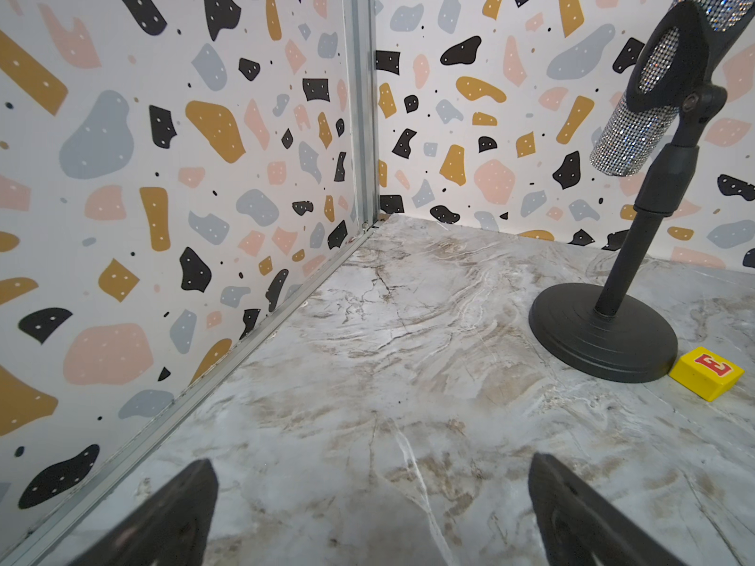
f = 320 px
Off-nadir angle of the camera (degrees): 57 deg
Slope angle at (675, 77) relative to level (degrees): 88 deg
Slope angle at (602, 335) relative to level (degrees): 9 deg
